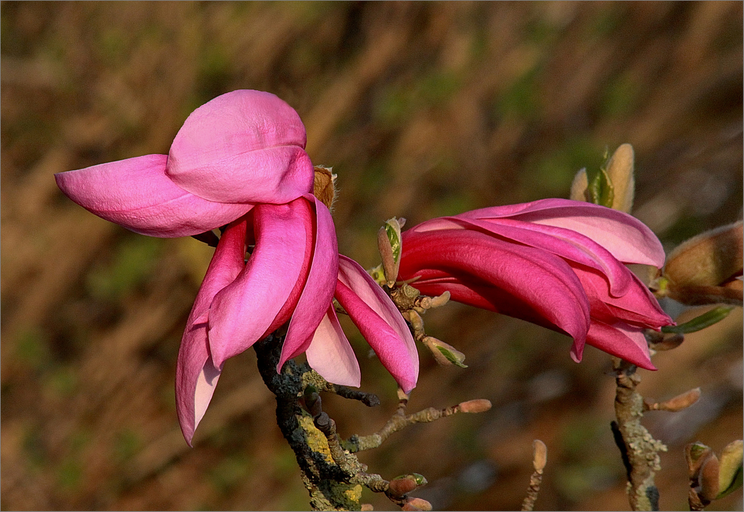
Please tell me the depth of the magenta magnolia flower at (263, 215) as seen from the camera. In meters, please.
0.392 meters
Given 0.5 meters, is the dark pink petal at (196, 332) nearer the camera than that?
yes
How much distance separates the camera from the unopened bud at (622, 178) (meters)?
0.497 meters
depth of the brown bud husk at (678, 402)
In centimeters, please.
49.2 centimeters
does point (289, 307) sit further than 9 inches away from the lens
yes
